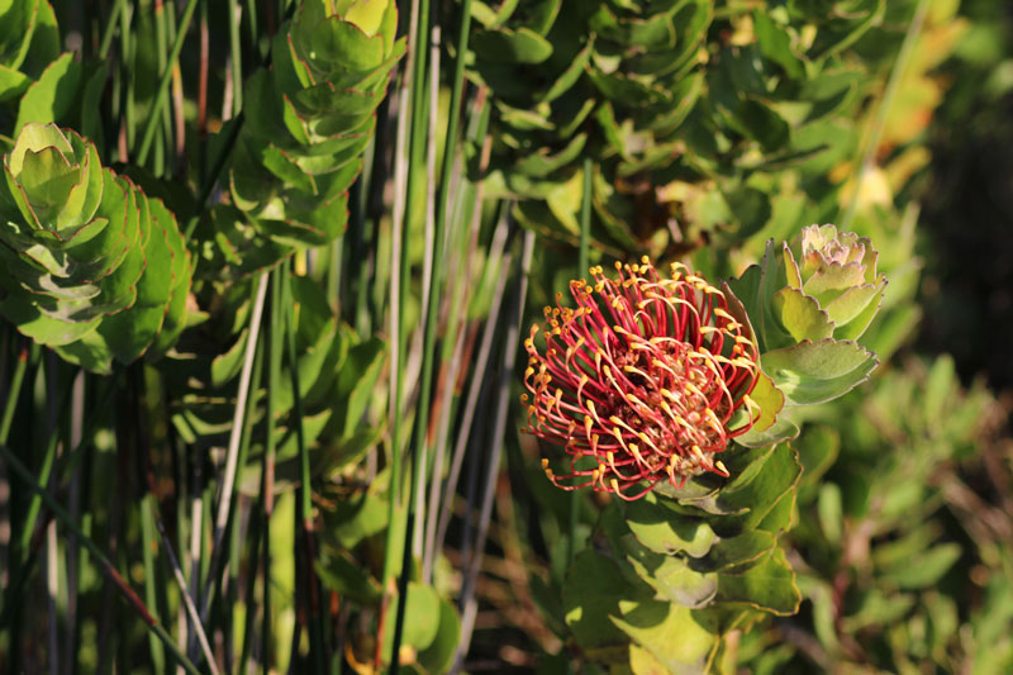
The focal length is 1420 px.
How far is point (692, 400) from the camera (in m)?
0.563
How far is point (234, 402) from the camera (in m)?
0.629
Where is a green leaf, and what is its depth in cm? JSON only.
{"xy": [818, 369], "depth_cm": 54.4}
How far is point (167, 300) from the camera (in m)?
0.571
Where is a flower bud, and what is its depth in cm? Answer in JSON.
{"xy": [836, 276], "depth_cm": 53.4}
